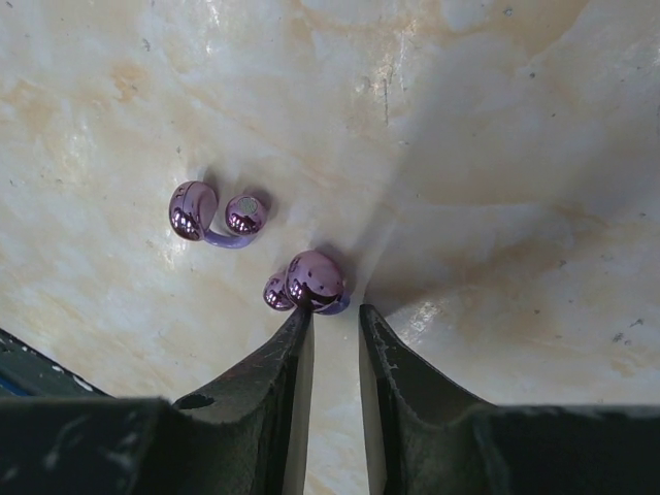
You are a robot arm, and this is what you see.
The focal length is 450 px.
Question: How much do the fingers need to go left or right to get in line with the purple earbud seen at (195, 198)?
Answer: 42 mm to the left

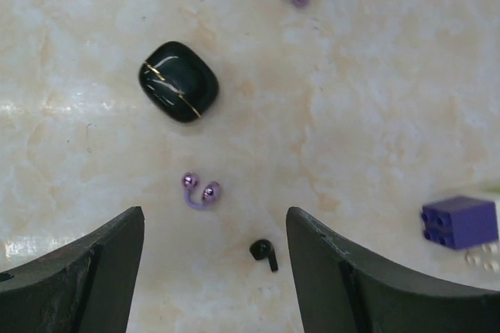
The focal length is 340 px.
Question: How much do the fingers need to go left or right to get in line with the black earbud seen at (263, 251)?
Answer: 35 mm to the right

